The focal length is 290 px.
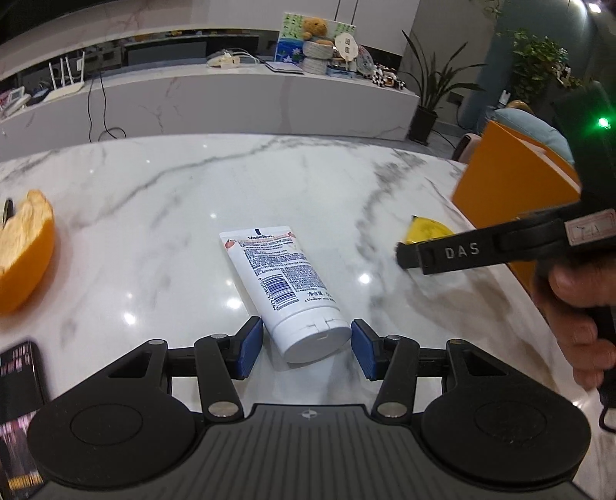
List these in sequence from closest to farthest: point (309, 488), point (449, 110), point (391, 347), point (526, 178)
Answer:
point (309, 488) < point (391, 347) < point (526, 178) < point (449, 110)

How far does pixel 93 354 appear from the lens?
0.434ft

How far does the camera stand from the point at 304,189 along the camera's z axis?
28.3cm

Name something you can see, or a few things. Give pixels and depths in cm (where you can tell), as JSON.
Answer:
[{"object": "orange peel", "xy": [23, 250]}, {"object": "phone", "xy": [19, 404]}, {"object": "tape measure", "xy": [427, 229], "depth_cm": 24.4}, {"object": "white Vaseline tube", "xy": [285, 285], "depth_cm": 15.8}, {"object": "marble table", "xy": [193, 185], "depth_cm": 25.7}]

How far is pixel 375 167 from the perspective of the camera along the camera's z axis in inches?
13.75

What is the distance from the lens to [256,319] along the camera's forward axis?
0.14m

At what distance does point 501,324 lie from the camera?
0.686 ft

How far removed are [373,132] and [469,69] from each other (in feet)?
3.40

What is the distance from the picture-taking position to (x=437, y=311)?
207 mm

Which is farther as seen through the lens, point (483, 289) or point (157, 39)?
point (157, 39)

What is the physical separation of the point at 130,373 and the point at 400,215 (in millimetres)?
272

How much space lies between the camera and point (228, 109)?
106.6cm

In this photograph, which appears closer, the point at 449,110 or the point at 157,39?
the point at 157,39

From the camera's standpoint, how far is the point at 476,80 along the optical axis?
152.8cm

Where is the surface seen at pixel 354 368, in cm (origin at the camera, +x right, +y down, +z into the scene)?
(2.8, 6.8, 16.5)

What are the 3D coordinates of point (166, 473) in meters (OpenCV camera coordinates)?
(-0.026, 0.040, 0.037)

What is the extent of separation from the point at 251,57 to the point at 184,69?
0.33m

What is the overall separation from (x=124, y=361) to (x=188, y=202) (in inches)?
7.44
